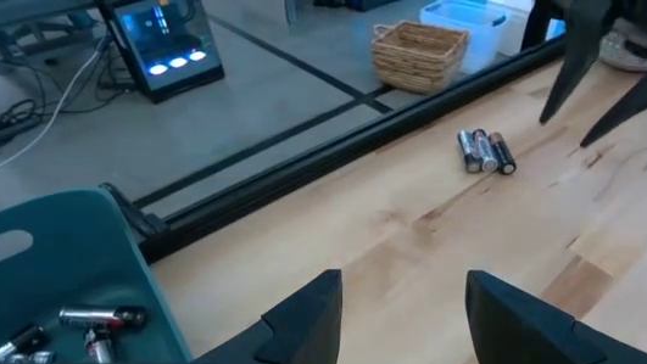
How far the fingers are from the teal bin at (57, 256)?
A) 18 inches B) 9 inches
B)
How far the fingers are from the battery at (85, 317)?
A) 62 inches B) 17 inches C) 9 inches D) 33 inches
C)
